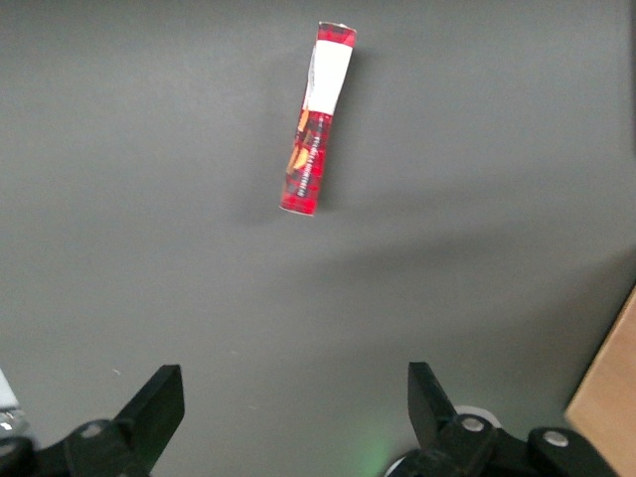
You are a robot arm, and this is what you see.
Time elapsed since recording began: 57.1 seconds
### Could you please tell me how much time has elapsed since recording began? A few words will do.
57.1 seconds

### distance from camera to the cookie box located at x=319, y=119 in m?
The cookie box located at x=319, y=119 sits about 0.43 m away.

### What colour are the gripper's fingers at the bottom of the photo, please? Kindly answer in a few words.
They are black.

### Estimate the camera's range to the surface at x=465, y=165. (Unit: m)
It's roughly 0.54 m from the lens.

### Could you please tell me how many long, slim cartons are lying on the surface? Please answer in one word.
One

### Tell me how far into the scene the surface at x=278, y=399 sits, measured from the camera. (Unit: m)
Somewhere near 0.65 m.

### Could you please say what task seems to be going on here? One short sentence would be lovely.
The gripper seems to be approaching an item on the surface, perhaps to pick it up.

